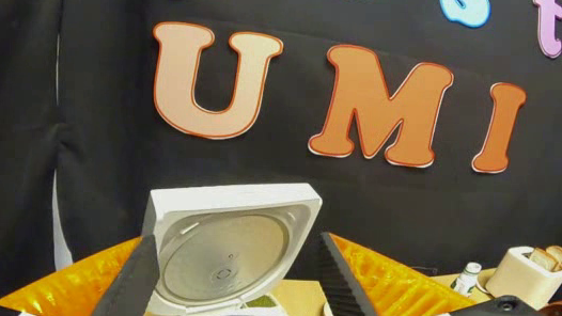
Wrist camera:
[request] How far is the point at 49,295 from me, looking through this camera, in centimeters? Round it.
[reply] roughly 9 centimeters
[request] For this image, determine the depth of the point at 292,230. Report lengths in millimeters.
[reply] roughly 473 millimeters
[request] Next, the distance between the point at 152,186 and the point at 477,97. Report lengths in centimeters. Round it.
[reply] roughly 97 centimeters
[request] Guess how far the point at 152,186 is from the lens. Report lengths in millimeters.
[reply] roughly 900 millimeters
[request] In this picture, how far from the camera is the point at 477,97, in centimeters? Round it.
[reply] roughly 87 centimeters
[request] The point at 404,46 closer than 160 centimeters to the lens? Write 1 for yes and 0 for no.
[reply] 1
